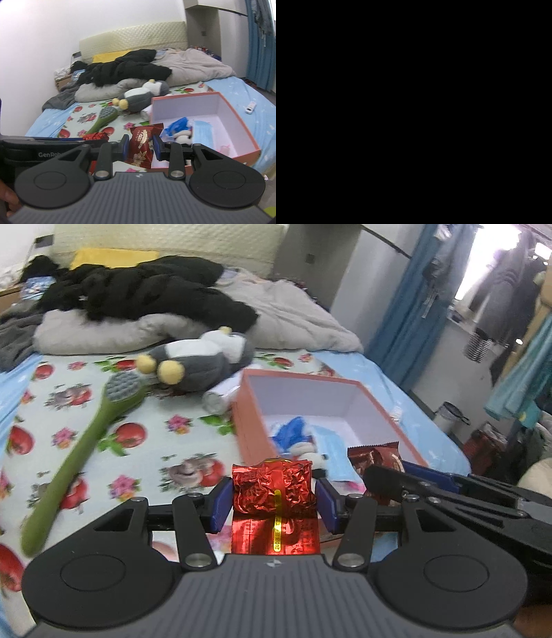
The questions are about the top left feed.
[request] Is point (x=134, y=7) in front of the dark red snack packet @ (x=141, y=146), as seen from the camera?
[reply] No.
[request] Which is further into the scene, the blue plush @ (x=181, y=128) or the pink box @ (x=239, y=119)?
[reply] blue plush
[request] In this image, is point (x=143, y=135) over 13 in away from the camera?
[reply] No.
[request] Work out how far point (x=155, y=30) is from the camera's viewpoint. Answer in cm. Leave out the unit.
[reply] 179.7
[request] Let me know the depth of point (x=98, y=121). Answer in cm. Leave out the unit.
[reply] 62.0
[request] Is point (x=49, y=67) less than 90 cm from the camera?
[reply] No.
